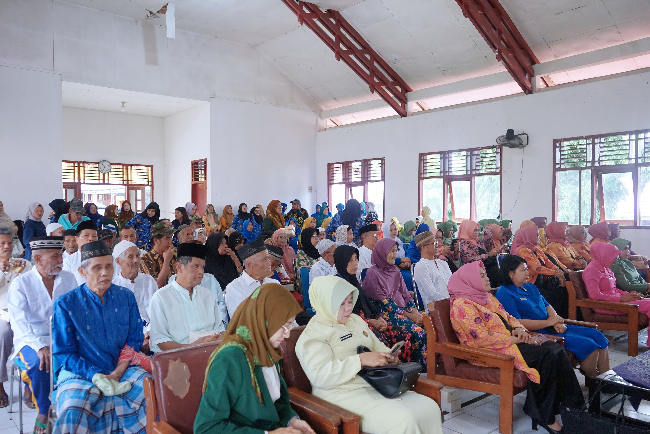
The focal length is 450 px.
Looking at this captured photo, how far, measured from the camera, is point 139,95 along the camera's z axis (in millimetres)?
10070

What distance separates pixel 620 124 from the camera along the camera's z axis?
7305 mm

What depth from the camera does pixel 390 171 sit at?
10859mm

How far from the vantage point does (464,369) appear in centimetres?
293

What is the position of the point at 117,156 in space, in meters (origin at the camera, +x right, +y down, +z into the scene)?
(-5.48, -1.61, 11.91)

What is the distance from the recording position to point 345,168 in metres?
12.1

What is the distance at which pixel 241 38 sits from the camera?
11.0 metres

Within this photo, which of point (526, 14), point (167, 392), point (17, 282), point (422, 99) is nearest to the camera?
point (167, 392)

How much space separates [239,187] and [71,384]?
9.54m

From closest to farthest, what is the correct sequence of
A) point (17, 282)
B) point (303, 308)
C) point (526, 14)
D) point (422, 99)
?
1. point (17, 282)
2. point (303, 308)
3. point (526, 14)
4. point (422, 99)

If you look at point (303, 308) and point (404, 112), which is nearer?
point (303, 308)

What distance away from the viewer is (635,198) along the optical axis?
729 cm

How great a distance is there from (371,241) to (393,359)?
263 centimetres

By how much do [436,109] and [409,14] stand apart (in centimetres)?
222

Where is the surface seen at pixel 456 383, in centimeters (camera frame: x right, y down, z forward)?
(87, 110, 297)

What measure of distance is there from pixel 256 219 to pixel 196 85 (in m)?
3.46

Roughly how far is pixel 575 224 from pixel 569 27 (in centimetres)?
331

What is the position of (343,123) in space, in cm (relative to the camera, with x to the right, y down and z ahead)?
(51, -262, 1267)

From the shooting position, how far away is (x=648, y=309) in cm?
435

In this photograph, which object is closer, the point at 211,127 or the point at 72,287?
the point at 72,287

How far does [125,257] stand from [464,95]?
336 inches

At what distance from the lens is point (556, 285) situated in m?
4.86

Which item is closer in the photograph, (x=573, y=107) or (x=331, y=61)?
(x=573, y=107)
